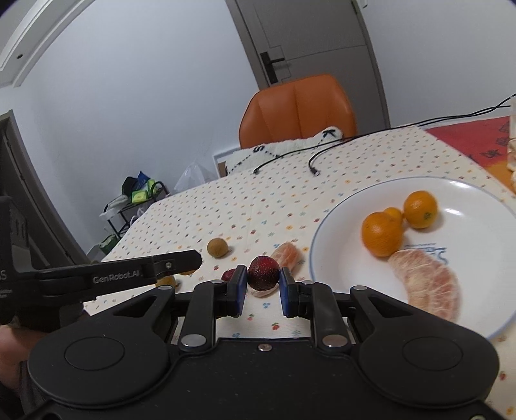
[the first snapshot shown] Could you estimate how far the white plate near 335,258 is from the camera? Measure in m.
0.208 meters from the camera.
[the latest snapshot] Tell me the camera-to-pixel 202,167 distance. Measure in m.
The camera is 1.665 meters from pixel 202,167.
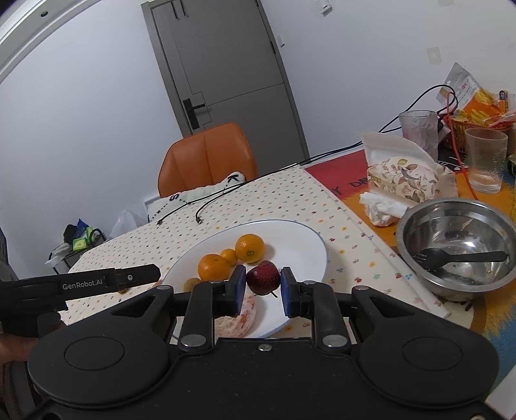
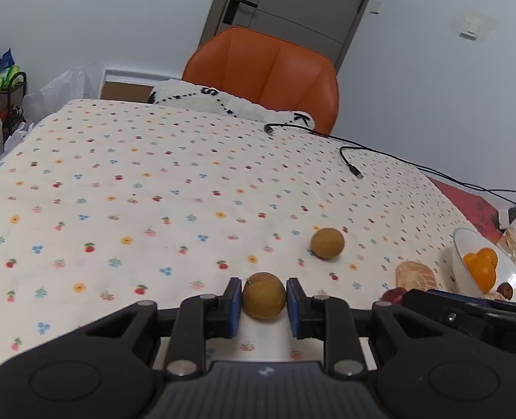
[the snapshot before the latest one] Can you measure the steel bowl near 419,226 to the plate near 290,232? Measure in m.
Around 0.163 meters, point to point.
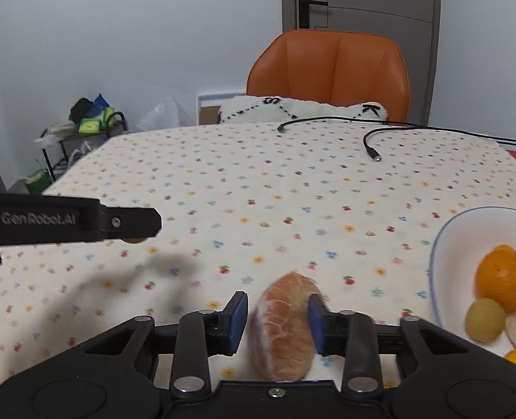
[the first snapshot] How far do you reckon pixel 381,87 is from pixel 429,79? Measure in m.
roughly 0.628 meters
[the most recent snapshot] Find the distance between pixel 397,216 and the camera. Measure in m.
Looks like 0.246 meters.
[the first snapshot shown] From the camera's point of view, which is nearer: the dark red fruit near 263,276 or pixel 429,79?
The dark red fruit near 263,276, by the look of it.
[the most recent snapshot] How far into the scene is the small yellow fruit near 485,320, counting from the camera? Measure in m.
Roughly 0.121 meters from the viewpoint.
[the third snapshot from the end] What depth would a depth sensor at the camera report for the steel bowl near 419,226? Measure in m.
Around 0.232 meters.
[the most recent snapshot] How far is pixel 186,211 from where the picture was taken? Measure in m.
It's 0.274 meters away.
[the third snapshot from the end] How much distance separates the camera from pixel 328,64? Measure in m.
I'd estimate 1.051 meters.
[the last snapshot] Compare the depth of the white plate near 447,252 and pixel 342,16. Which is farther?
pixel 342,16
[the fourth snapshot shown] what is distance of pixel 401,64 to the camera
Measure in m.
0.655 meters from the camera.
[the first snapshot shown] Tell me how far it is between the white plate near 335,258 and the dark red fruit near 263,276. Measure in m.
Roughly 0.099 meters in a straight line.
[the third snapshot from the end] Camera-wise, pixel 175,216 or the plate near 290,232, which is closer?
The plate near 290,232 is nearer the lens.
